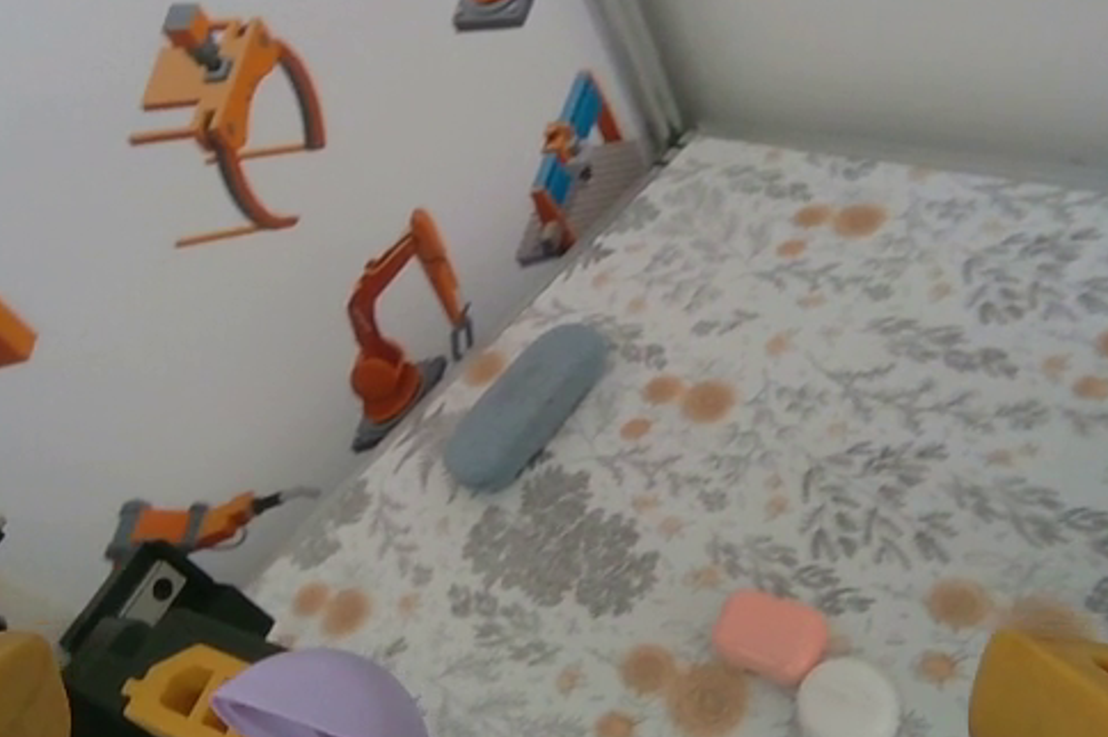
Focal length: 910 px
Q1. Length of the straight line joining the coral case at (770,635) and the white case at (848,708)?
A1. About 56 mm apart.

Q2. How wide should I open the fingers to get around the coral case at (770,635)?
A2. Just about 58 mm.

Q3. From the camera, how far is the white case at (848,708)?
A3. 446 mm from the camera.

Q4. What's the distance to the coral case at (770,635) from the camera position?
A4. 489 mm from the camera.

